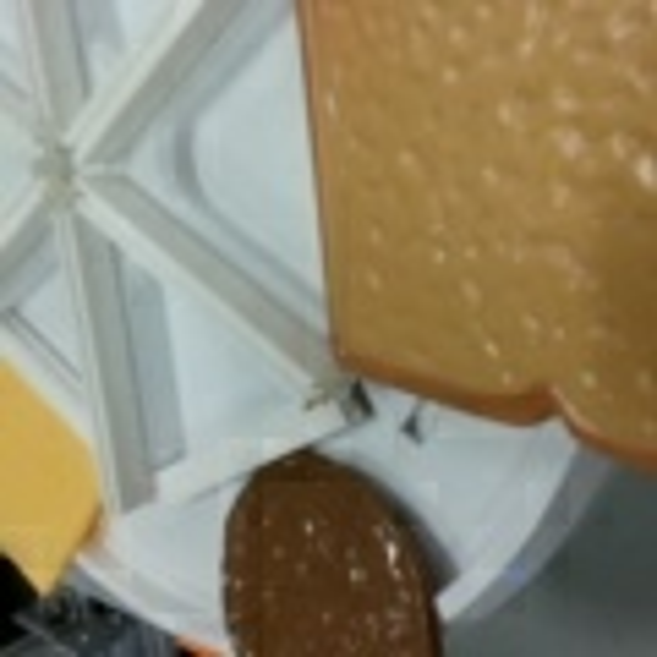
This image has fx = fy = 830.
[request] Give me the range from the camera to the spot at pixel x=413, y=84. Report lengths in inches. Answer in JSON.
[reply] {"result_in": 5.1}
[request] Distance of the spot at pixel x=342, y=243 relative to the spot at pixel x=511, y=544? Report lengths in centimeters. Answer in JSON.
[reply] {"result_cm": 6.4}
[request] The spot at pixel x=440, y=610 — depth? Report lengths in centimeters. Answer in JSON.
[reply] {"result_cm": 17.2}
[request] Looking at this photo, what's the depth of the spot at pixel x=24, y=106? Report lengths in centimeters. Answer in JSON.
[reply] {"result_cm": 19.6}
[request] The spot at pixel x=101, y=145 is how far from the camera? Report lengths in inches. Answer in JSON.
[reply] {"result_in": 7.4}
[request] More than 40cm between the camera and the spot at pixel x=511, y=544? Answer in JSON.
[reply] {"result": false}
